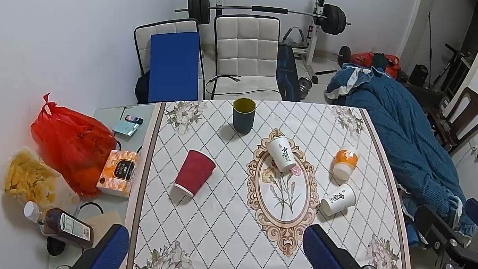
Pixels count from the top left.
Poking the red plastic bag at [69, 143] so it moves toward the image's vertical centre line: right or left side?
=> left
If the picture were gradually cropped from its left side, which of the brown bottle at [69, 228] or the orange-and-white cup at [345, 164] would survive longer?
=> the orange-and-white cup
Which side of the brown bottle at [69, 228], right or left as the camera sees it, would you poke so that it slides closer to the dark green cup at [244, 115]?
=> left
A vertical line starts at the photo's centre and slides sideways. To cross the red plastic bag at [69, 143] before reaching a side edge, which way should it slide, right or left?
=> left
Cropping steadily from the right border, which object starts losing pixels first: the dark green cup at [244, 115] or the orange-and-white cup at [345, 164]?
=> the orange-and-white cup
